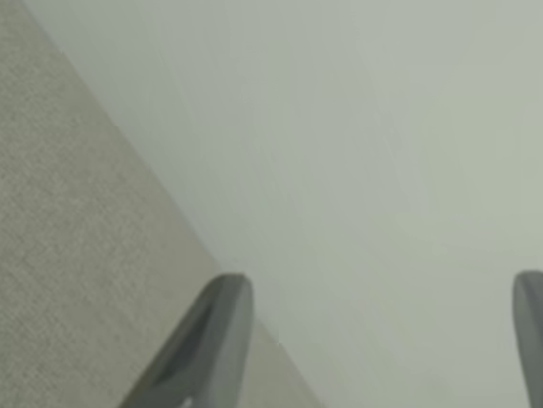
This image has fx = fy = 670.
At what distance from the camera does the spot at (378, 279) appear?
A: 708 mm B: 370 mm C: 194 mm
A
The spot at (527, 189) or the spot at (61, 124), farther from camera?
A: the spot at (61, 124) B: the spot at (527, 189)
B
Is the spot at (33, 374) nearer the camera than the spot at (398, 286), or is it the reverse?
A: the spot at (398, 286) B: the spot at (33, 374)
B
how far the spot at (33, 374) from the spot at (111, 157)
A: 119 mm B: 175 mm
B
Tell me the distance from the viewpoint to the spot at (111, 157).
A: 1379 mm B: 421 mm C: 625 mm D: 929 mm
B
